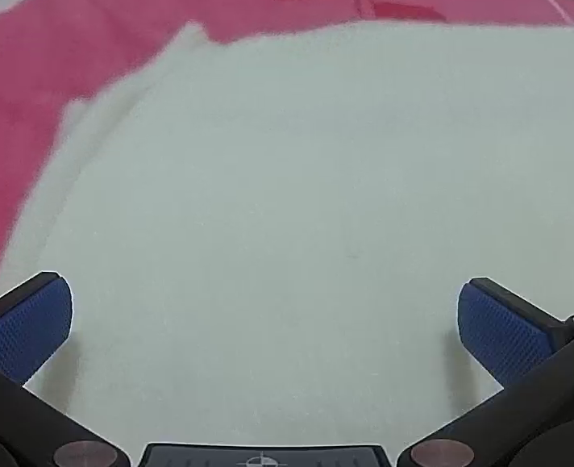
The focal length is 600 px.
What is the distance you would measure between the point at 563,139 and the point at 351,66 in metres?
0.098

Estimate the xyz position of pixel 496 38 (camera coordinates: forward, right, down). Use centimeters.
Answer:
(27.1, 10.3, -9.2)

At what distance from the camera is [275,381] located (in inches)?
6.23

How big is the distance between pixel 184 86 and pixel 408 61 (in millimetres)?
100

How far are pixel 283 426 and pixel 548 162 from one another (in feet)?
0.450

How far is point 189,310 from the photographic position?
17.2 cm

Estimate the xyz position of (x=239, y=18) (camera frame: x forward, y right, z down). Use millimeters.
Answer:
(353, -29, -132)

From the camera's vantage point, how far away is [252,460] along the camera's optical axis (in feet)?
0.221

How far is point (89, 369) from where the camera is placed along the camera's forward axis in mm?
159

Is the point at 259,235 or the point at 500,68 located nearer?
the point at 259,235

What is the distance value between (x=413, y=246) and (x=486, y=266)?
2.4 centimetres

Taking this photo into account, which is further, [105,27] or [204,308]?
[105,27]

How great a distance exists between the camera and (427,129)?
225 millimetres

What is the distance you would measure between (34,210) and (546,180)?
0.592ft

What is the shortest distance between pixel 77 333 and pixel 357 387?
0.080m

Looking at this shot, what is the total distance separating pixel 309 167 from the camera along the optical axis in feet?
0.694

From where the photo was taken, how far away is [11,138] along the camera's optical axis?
27.4 centimetres

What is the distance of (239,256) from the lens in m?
0.186

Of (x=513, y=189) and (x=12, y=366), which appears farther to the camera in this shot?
(x=513, y=189)

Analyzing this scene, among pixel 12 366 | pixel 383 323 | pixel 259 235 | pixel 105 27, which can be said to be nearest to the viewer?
pixel 12 366

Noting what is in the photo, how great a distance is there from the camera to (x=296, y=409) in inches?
6.02

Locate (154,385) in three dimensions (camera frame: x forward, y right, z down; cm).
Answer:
(15.7, -3.5, 4.2)

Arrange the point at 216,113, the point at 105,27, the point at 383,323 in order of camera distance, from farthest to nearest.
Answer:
the point at 105,27
the point at 216,113
the point at 383,323
